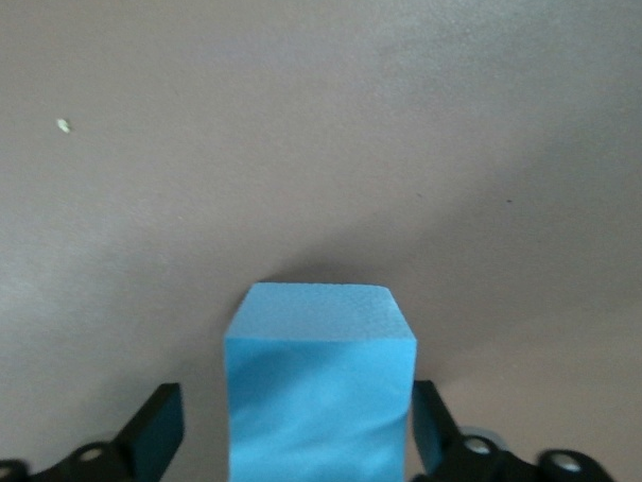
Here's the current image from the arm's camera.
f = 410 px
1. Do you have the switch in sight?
no
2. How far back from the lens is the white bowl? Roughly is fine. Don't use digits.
no white bowl in view
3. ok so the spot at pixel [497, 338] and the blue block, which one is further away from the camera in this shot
the spot at pixel [497, 338]
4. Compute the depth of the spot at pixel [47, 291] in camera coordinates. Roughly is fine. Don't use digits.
one hundred seventy-six millimetres
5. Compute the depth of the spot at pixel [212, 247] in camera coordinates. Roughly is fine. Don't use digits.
one hundred seventy-three millimetres
